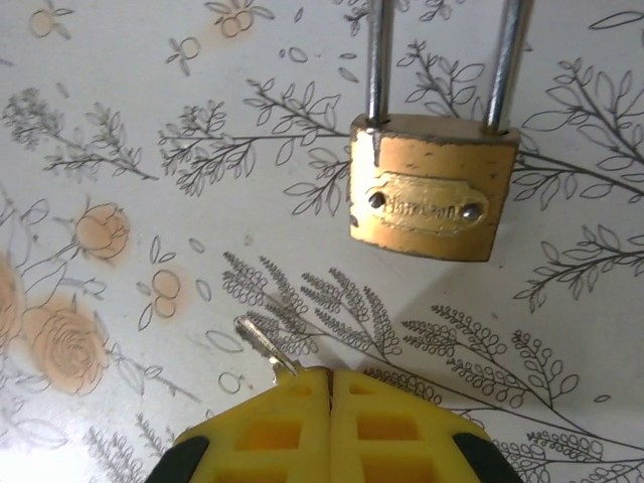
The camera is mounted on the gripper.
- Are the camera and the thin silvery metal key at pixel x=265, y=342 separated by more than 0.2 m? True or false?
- False.
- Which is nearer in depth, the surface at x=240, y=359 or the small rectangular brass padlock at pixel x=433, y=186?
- The small rectangular brass padlock at pixel x=433, y=186.
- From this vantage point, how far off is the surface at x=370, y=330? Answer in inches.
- 3.7 in.
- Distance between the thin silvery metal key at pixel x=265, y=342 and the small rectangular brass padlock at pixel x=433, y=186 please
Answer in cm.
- 6.0 cm.
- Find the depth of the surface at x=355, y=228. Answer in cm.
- 8.4 cm.
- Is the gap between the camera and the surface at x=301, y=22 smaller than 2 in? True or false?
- False.
